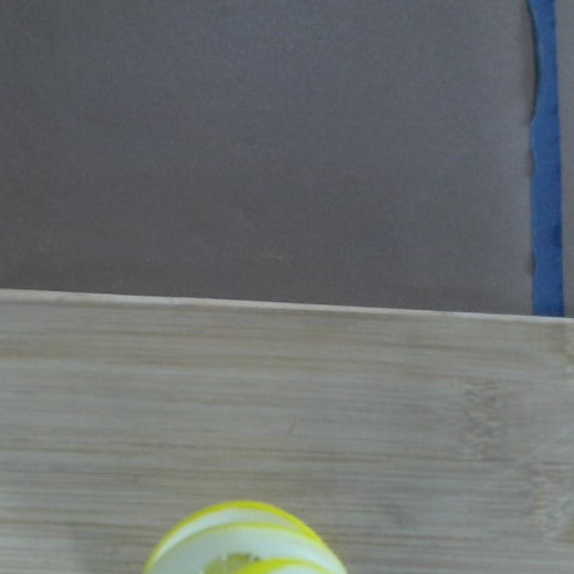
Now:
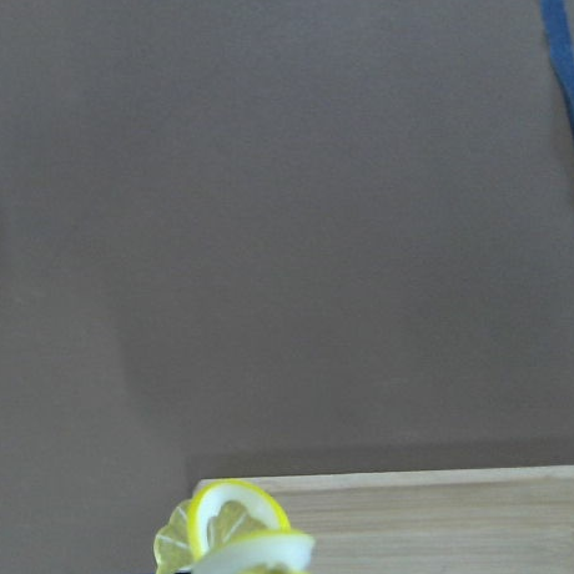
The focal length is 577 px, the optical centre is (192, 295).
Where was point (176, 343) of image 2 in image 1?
out of view
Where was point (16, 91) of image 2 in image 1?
out of view
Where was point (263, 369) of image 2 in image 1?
[89, 145]
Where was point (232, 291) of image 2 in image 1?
[61, 30]
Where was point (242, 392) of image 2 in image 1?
[54, 173]
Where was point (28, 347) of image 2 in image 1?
out of view
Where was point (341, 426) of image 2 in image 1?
[184, 234]
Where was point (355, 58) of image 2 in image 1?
out of view
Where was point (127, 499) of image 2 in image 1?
out of view
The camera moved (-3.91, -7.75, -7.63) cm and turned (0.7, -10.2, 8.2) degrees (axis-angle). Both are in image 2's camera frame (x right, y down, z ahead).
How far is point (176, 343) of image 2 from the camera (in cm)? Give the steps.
In image 1: out of view, so can't triangulate
Estimated depth ≈ 27.4 cm
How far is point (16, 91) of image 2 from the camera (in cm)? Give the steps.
In image 1: out of view, so can't triangulate
Estimated depth ≈ 29.4 cm
